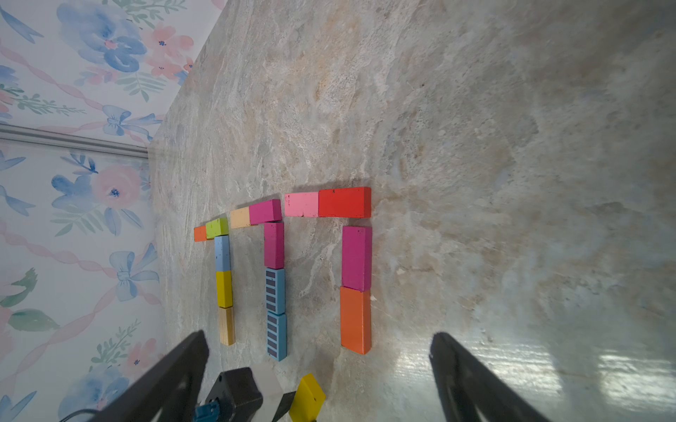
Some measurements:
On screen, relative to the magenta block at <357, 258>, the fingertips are lower.
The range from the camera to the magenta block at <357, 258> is 24.8 centimeters.
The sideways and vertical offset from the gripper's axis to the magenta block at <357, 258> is 3.4 centimeters to the right and 6.4 centimeters down.
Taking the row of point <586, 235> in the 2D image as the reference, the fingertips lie below it.
